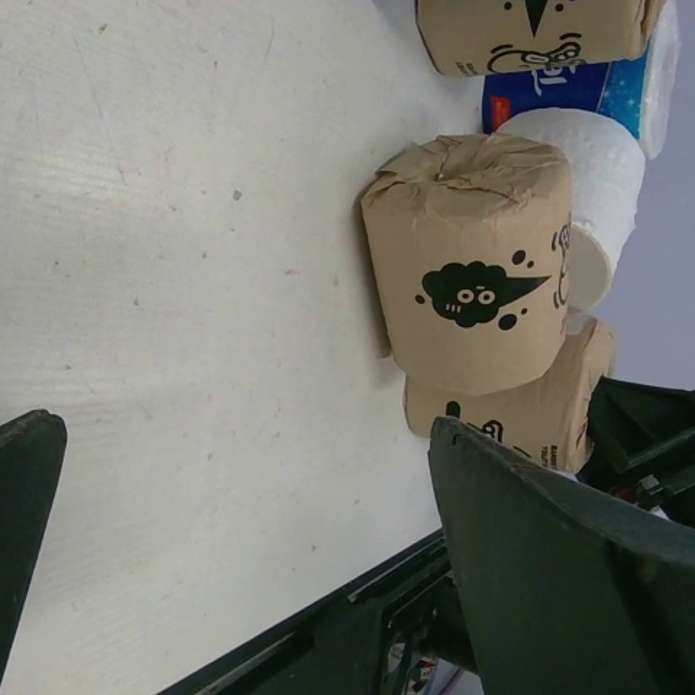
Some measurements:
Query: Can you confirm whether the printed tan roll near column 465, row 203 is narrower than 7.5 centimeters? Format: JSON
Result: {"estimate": false}
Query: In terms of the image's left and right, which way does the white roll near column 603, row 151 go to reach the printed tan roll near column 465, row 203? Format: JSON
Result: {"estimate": "left"}
